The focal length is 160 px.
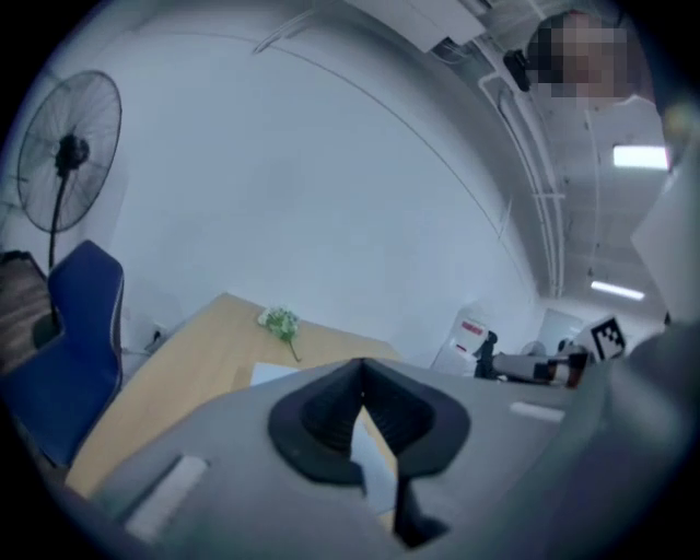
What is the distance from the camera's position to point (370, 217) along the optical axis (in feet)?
3.04

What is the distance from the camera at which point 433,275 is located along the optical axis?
1.22 meters

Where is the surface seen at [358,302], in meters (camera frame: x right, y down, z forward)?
(0.021, 0.137, 0.995)

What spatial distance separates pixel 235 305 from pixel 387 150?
1.23 metres

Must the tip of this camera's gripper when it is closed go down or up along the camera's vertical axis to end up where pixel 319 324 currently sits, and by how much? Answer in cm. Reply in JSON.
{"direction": "down", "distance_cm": 20.1}

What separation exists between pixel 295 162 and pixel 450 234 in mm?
1232

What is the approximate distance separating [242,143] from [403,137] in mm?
1004

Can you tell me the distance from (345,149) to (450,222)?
98.4 centimetres

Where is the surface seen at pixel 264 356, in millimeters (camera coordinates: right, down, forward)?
(-298, 251, 476)

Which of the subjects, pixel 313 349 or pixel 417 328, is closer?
pixel 313 349

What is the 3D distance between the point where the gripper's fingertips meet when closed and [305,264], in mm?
779

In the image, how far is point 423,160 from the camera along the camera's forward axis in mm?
1016

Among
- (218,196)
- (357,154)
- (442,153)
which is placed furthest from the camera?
(442,153)

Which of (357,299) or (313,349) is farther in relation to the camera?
(357,299)

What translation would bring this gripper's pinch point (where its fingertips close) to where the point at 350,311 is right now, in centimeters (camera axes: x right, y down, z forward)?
(-3.3, 13.6, 87.4)

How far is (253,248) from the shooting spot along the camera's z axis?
714 mm

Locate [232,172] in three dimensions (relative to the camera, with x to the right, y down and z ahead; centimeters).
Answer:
(-58.4, -51.5, 59.8)

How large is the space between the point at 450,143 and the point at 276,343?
1.95 m

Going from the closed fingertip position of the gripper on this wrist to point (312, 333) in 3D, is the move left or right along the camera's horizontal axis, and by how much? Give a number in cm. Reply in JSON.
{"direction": "left", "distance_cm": 22.3}

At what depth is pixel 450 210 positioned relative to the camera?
1.20 m

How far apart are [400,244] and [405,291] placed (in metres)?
0.33

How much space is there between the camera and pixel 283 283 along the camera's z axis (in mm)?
804

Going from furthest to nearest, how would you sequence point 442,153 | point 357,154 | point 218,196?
point 442,153 > point 357,154 > point 218,196

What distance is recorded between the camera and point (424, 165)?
1.03 metres

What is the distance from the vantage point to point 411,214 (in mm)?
1045

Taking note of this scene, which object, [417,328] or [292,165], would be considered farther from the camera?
[417,328]

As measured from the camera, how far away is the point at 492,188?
1489mm
